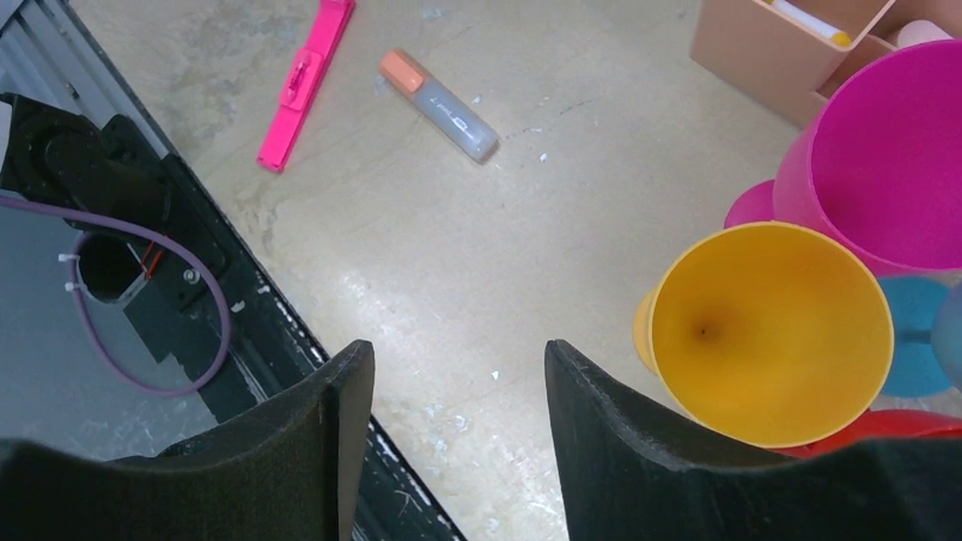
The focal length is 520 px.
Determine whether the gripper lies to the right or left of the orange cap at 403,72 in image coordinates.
right

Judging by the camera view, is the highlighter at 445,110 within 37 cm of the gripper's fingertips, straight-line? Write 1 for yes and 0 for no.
1

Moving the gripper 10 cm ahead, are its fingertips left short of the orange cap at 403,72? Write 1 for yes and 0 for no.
1

